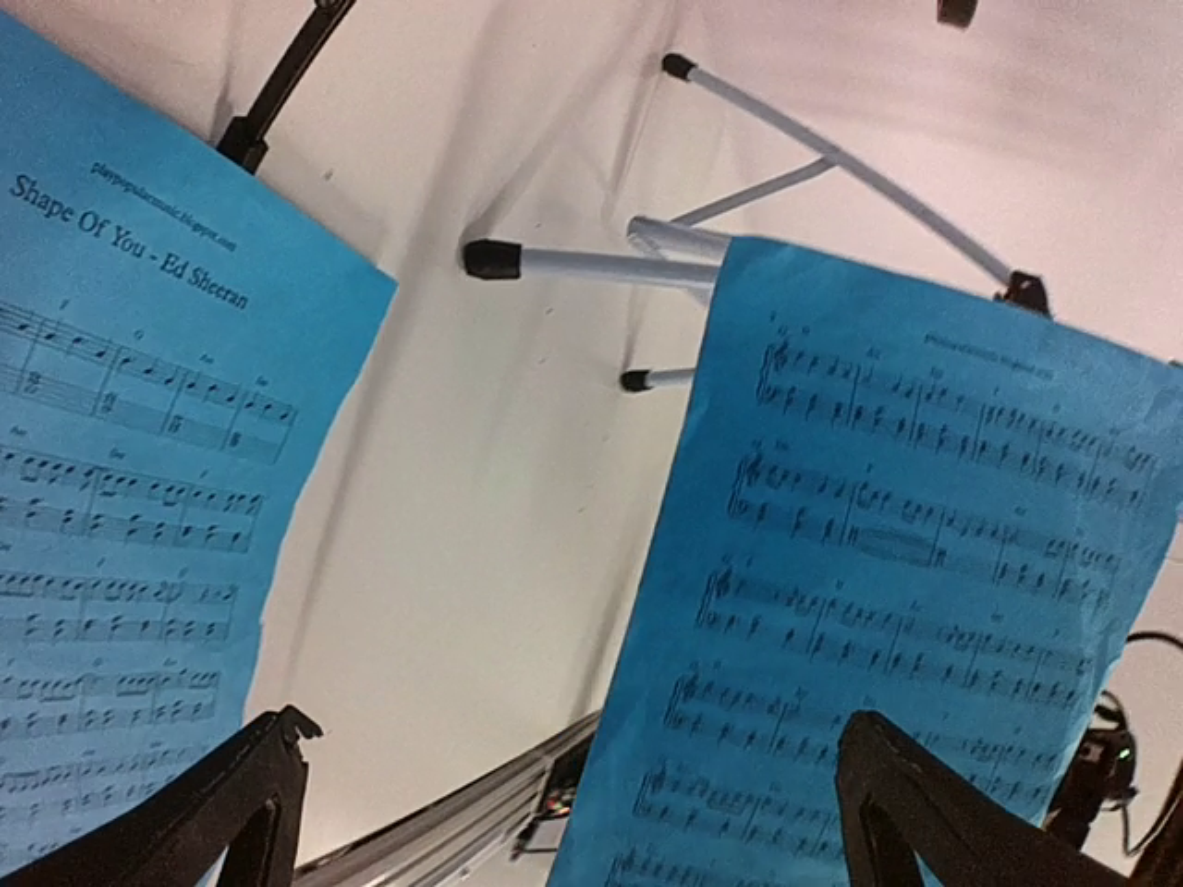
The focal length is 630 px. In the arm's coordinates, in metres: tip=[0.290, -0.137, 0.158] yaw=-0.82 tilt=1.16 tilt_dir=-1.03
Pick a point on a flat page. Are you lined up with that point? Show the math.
Flat page: at (111, 520)
Where the gripper would land if it went straight down: (85, 487)
Error right in the image ≈ 0.003 m
Error up in the image ≈ -0.015 m
Image right, in the arm's axes = (cos(yaw), sin(yaw)) = (cos(-0.82), sin(-0.82)) = (0.682, -0.731)
Image up, in the arm's axes = (-sin(yaw), cos(yaw)) = (0.731, 0.682)
Move = error right × image right + error up × image up = 0.003 × (0.682, -0.731) + (-0.015) × (0.731, 0.682) = (-0.009, -0.012) m
New position = tip + move = (0.290, -0.137) + (-0.009, -0.012) = (0.281, -0.149) m
Length of the move = √((-0.009)² + (-0.012)²) = 0.015 m
Lined up (within 0.02 m)? 0.015 < 0.02, so yes
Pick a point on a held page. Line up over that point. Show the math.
Held page: at (888, 555)
Where the gripper would land if it went straight down: (85, 487)
Error right in the image ≈ 0.116 m
Error up in the image ≈ -0.043 m
Image right, in the arm's axes = (cos(yaw), sin(yaw)) = (cos(-0.82), sin(-0.82)) = (0.682, -0.731)
Image up, in the arm's axes = (-sin(yaw), cos(yaw)) = (0.731, 0.682)
Move = error right × image right + error up × image up = 0.116 × (0.682, -0.731) + (-0.043) × (0.731, 0.682) = (0.048, -0.114) m
New position = tip + move = (0.290, -0.137) + (0.048, -0.114) = (0.338, -0.251) m
Length of the move = √(0.048² + (-0.114)²) = 0.124 m
Lined up before the move (within 0.02 m)? 0.124 ≥ 0.02, so no
